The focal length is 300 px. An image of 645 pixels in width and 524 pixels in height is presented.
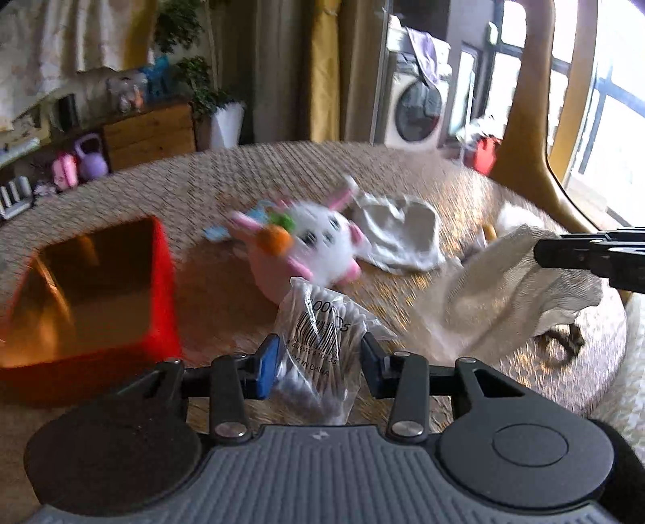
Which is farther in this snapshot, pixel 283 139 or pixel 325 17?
pixel 283 139

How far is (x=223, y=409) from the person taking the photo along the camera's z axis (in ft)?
0.221

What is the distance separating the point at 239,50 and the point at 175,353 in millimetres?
1835

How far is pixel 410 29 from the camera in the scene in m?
1.381

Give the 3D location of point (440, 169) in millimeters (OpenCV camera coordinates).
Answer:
(278, -229, 627)

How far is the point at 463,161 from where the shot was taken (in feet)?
7.463

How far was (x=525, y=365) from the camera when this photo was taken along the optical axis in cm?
24.3

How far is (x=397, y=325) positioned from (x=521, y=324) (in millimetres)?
125

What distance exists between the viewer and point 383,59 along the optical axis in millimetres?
1314

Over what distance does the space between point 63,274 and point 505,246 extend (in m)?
0.461

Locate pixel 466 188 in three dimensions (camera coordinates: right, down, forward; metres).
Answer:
(0.307, -0.171, 0.564)

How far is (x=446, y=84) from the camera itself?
177.3 cm

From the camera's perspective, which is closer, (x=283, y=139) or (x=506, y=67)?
(x=283, y=139)

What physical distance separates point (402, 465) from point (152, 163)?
722 mm

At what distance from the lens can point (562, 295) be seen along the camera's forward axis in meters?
0.156

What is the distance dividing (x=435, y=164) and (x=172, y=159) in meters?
0.612

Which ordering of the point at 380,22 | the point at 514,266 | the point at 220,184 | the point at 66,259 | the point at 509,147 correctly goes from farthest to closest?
the point at 380,22
the point at 509,147
the point at 220,184
the point at 66,259
the point at 514,266

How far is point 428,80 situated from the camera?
5.182ft

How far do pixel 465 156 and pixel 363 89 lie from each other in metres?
1.311

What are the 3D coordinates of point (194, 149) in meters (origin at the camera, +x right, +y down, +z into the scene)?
(-0.702, -0.679, 1.510)

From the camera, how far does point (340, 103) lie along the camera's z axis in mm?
1542

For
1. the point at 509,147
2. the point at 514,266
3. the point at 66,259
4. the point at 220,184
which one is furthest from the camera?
the point at 509,147

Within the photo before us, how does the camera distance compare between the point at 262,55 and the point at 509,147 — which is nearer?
the point at 509,147
